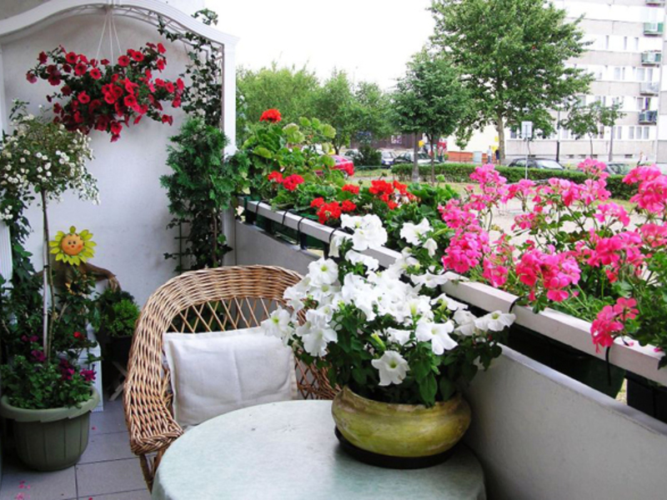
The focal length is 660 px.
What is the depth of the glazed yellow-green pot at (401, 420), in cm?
119.5
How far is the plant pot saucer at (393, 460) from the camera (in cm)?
121.6
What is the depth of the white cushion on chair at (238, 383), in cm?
189.1
